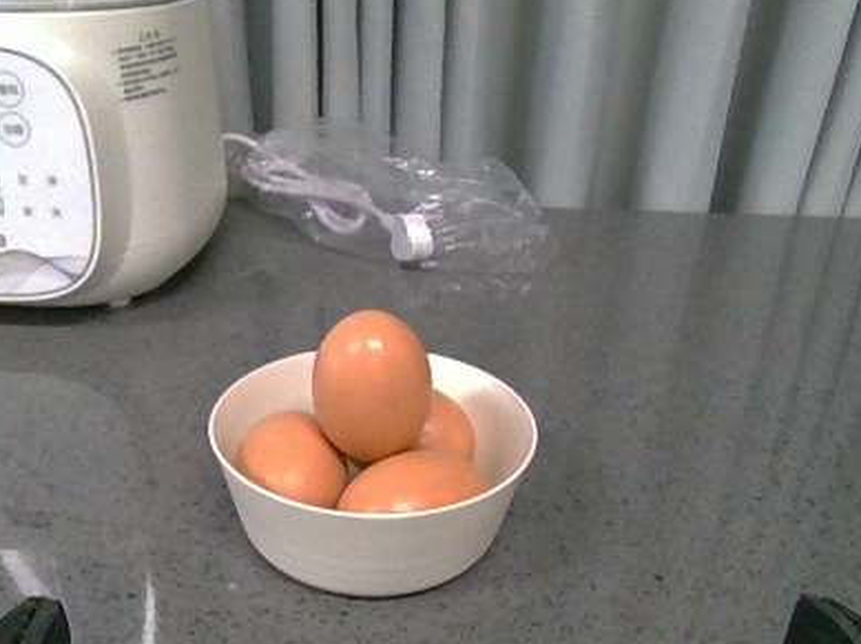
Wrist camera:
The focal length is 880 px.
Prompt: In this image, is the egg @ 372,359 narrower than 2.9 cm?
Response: No

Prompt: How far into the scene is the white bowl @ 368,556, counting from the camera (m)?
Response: Its depth is about 0.29 m.

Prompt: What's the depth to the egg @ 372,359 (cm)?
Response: I'd estimate 30 cm.

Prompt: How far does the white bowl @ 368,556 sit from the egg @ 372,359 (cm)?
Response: I'd say 7 cm.

